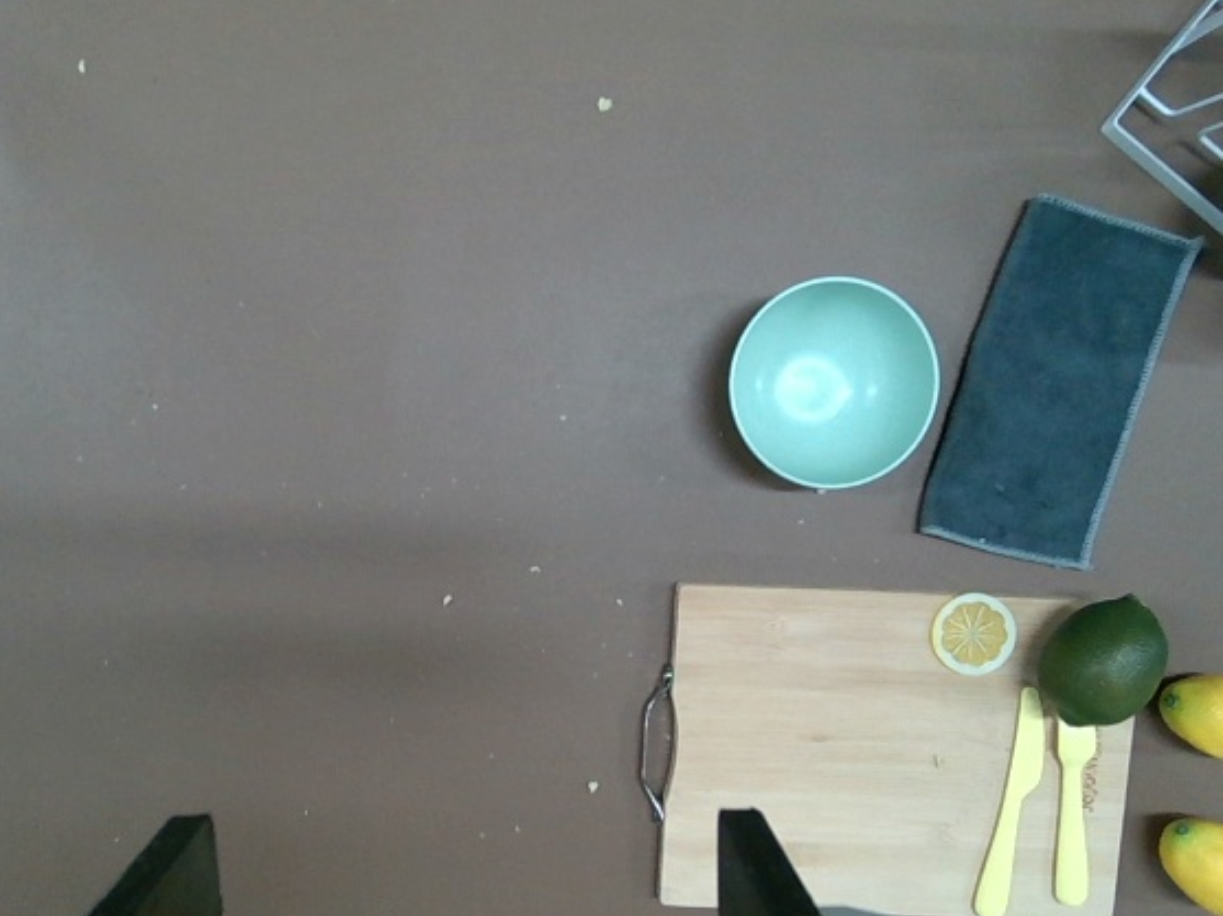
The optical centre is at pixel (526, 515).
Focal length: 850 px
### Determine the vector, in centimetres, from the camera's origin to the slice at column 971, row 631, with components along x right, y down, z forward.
[31.1, 8.1, 59.0]

